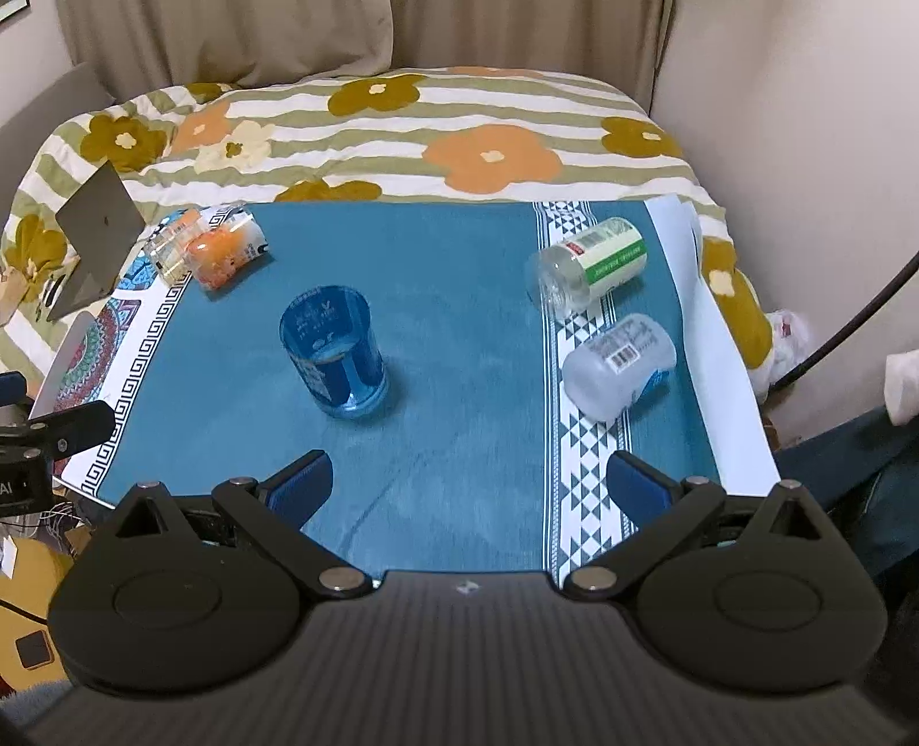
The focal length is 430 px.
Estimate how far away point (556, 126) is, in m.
0.92
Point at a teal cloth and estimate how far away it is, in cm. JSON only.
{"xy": [441, 477], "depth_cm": 30.5}
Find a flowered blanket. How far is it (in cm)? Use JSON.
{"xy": [458, 133], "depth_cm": 89.4}
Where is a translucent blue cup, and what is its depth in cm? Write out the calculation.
Location: (327, 335)
Edges: (293, 363), (375, 342)
Size in the image = sqrt((375 - 293)^2 + (363 - 342)^2) = 85 px
Actual size ≈ 5.8 cm
Depth = focal length * actual size / size in the image = 430 * 5.8 / 85 = 29.3 cm
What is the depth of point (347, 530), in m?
0.28
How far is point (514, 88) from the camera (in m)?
1.02
